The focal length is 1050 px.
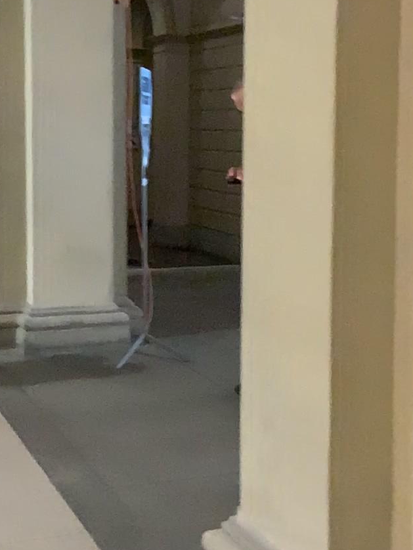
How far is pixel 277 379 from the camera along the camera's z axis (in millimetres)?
2953

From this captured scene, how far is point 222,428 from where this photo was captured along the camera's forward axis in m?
5.01

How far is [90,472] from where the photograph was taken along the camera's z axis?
443 centimetres

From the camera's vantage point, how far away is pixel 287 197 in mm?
2881

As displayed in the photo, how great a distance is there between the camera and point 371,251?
8.86 feet

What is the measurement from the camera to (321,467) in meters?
2.82

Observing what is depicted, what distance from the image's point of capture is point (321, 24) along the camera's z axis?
272cm

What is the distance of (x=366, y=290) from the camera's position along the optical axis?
2724mm

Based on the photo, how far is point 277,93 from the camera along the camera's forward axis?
9.38ft
